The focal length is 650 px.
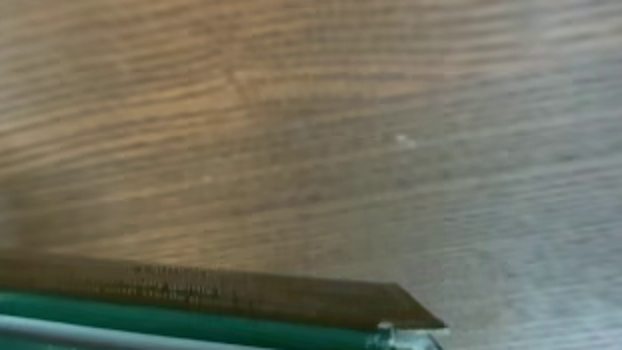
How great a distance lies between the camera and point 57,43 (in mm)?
151

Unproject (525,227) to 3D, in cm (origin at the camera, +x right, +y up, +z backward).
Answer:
(5.5, -1.4, -18.4)

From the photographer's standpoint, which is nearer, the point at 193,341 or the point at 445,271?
the point at 193,341

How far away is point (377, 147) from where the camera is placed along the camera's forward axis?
17.2 cm

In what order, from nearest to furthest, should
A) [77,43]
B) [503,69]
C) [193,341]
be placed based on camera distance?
[193,341], [77,43], [503,69]

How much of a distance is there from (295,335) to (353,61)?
10.6cm

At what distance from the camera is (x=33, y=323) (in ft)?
0.221

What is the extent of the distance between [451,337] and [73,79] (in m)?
0.121

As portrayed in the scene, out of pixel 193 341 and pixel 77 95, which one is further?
pixel 77 95

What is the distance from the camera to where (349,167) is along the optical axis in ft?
0.562

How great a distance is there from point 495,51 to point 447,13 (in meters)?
0.016

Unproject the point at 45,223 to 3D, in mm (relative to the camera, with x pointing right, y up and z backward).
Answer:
(-68, -12, -159)

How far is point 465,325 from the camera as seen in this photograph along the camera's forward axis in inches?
7.33

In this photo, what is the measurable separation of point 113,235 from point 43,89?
41 millimetres

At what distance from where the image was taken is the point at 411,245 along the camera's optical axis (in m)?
0.179

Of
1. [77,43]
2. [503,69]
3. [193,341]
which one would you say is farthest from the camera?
[503,69]

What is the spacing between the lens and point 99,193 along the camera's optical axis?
0.524 ft

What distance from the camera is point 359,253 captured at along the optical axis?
0.579 feet

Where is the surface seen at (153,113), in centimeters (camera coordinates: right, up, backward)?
(-4.0, 1.6, -15.9)

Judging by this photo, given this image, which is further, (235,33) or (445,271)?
(445,271)

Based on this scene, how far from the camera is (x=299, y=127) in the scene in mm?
167

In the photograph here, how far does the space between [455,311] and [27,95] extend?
0.414ft
